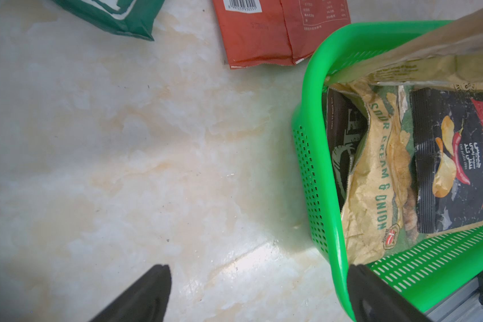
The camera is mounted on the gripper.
* **the orange-red bag seen at 278,18 depth:** 234 mm
* **the dark green bag seen at 120,6 depth:** 170 mm
* **the basket seen at 425,271 depth:** 219 mm
* **TCP vertical move in camera frame for the orange-red bag seen at 278,18:** Up
* **sideways alignment to the orange-red bag seen at 278,18:** Right: 32 mm
